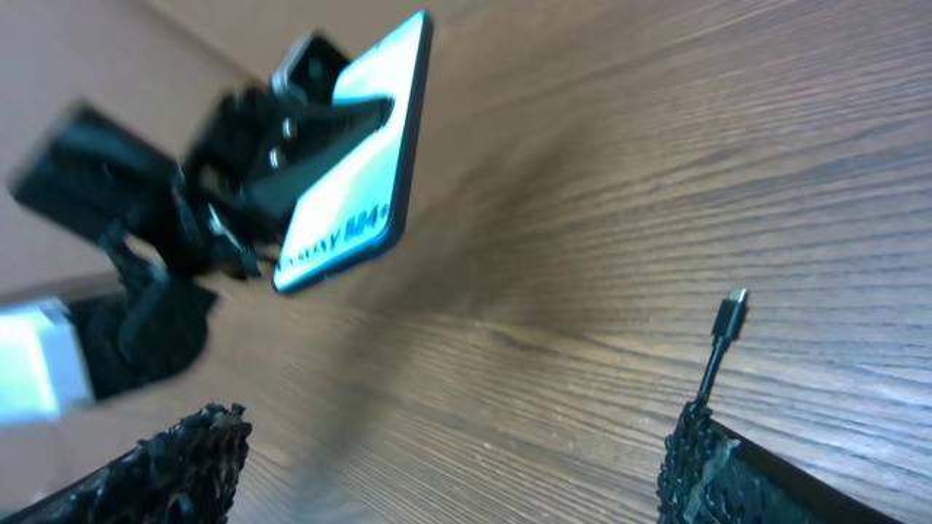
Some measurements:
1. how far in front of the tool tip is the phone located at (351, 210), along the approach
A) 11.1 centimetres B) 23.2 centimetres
A
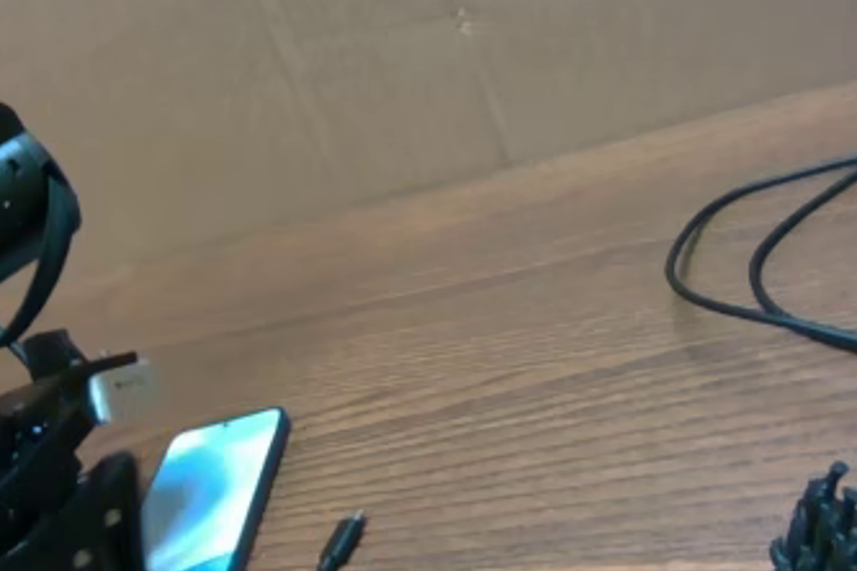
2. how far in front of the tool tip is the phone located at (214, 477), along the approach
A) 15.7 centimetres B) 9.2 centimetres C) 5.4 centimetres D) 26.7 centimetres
D
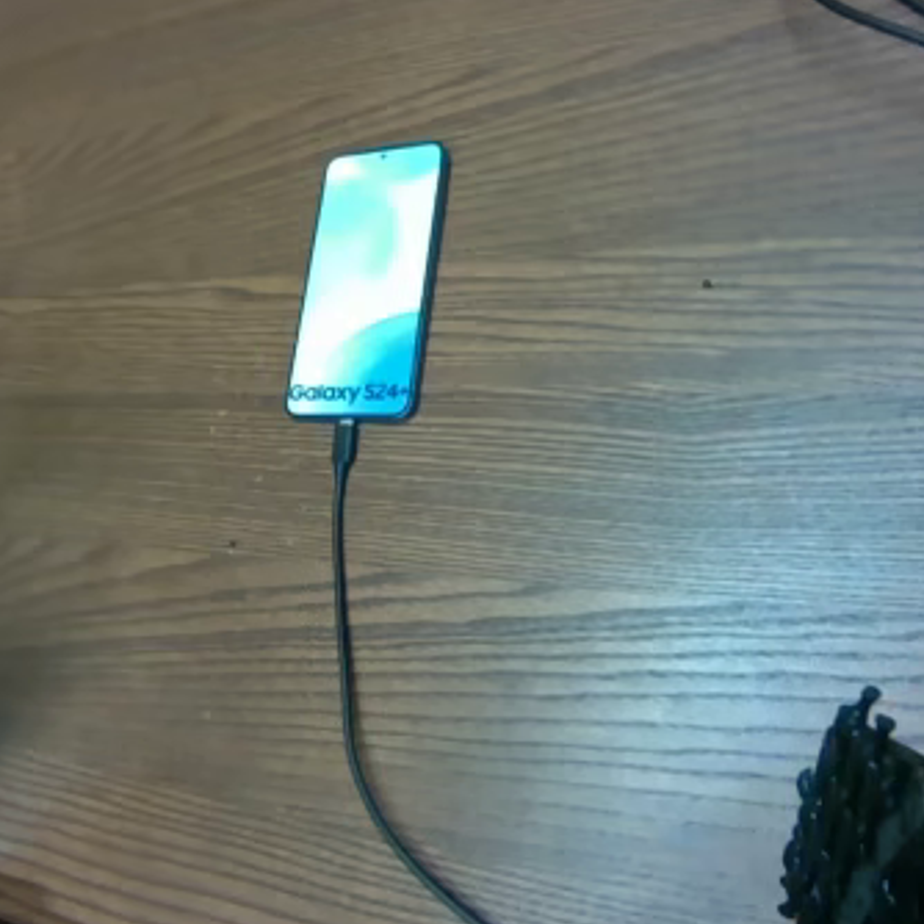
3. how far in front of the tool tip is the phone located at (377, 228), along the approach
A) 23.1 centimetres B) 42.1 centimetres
B
